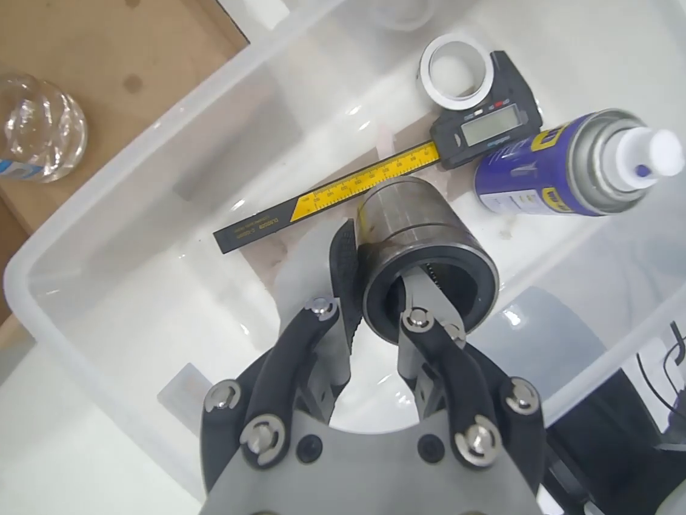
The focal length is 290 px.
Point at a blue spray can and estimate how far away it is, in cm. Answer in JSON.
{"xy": [597, 164], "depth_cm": 10.7}
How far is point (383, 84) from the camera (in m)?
0.196
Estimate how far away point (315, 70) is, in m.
0.128
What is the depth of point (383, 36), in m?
0.151
